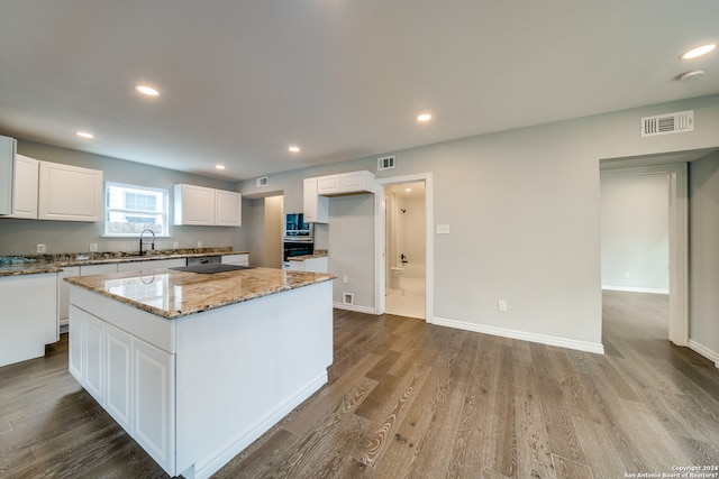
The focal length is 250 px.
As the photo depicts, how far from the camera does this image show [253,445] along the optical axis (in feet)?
4.87

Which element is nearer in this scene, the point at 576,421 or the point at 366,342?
the point at 576,421

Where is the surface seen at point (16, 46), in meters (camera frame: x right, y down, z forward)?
(-2.30, -1.29, 1.68)

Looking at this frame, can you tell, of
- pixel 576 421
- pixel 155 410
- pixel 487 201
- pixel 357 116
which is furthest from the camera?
pixel 487 201

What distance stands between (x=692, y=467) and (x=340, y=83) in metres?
3.28

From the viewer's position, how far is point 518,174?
303 centimetres

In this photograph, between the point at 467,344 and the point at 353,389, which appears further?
the point at 467,344

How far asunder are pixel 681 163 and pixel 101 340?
5.52 meters

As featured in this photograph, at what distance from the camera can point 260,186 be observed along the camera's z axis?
17.7 ft

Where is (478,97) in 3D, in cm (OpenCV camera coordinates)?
(109, -132, 232)

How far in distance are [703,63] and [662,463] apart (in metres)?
2.75

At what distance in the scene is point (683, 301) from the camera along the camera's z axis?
8.96ft

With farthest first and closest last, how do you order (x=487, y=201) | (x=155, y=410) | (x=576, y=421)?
(x=487, y=201), (x=576, y=421), (x=155, y=410)

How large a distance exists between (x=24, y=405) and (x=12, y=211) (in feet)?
6.82

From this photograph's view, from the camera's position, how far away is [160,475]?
1311mm

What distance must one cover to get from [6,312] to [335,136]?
3790 mm

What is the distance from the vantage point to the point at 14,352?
2.44 metres

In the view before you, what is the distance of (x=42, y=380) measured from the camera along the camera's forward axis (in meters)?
2.13

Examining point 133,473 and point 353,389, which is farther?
point 353,389

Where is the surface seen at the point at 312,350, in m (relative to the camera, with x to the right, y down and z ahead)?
(-0.37, 0.88, 2.00)

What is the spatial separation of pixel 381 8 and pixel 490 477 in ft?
8.51

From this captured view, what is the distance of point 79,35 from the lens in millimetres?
1603

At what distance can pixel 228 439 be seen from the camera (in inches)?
55.0
